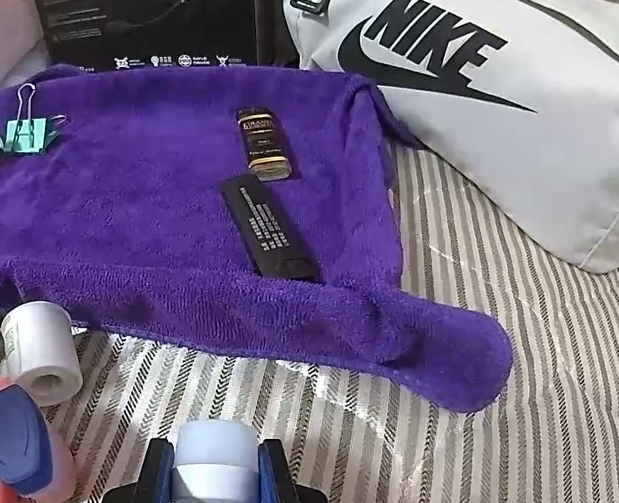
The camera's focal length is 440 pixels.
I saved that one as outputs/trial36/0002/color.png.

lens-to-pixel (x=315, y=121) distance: 28.5 centimetres
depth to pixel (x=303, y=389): 15.6 centimetres
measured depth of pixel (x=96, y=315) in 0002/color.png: 15.4 centimetres
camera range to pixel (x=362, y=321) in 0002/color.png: 14.0 centimetres
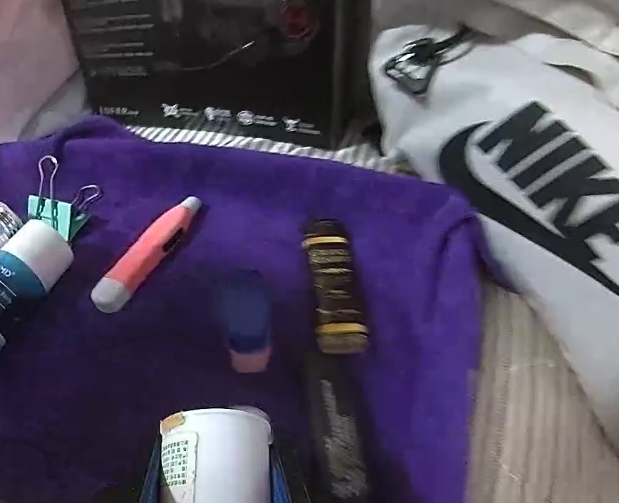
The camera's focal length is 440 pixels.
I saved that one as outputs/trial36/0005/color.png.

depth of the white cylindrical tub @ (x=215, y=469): 8.9 centimetres
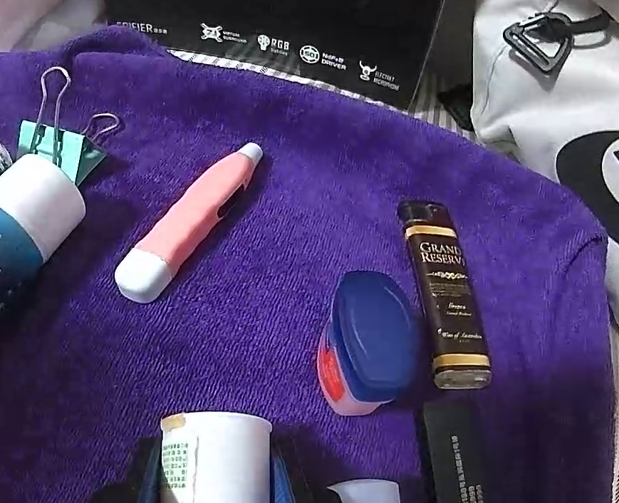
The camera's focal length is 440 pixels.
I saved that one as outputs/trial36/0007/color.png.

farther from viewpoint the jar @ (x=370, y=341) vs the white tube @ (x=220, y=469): The jar
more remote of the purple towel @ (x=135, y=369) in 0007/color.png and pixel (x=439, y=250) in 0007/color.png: Pixel (x=439, y=250) in 0007/color.png
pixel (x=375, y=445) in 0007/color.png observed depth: 12.7 centimetres
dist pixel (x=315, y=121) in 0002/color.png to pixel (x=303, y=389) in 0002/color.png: 18.8 centimetres
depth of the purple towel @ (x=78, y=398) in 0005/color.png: 16.8 centimetres
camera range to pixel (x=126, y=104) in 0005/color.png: 33.2 centimetres
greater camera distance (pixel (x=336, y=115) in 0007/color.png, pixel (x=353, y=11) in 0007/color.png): Pixel (x=353, y=11) in 0007/color.png
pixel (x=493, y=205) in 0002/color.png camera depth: 25.9 centimetres
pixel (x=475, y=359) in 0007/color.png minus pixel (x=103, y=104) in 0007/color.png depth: -5.5 centimetres
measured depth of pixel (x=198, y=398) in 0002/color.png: 14.9 centimetres
